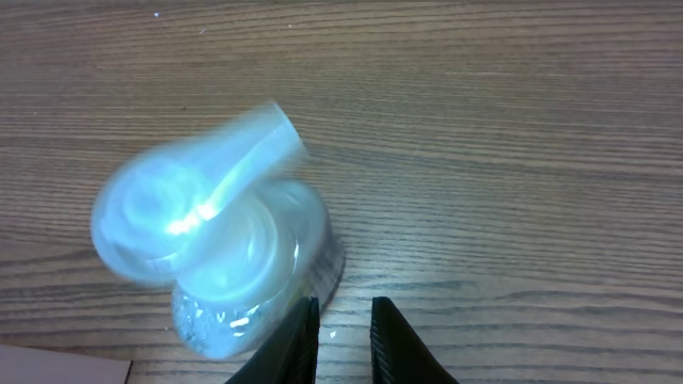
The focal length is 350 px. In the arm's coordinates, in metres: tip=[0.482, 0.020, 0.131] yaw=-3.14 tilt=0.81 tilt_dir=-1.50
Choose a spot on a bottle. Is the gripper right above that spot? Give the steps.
Bottle: at (211, 227)
Where the gripper would land: (352, 323)
Gap right in the image ≈ -0.050 m
Gap up in the image ≈ 0.032 m
Image right, in the arm's axes = (cos(yaw), sin(yaw)) = (cos(-3.14), sin(-3.14)) = (-1.000, -0.002)
Image up, in the arm's axes = (-sin(yaw), cos(yaw)) = (0.002, -1.000)
Move = gap right × image right + gap up × image up = -0.050 × (-1.000, -0.002) + 0.032 × (0.002, -1.000) = (0.050, -0.032) m
New position = tip + move = (0.482, 0.020) + (0.050, -0.032) = (0.532, -0.012) m
Distance to move = √(0.050² + (-0.032)²) = 0.059 m
Lined up (within 0.02 m)? 0.059 ≥ 0.02, so no
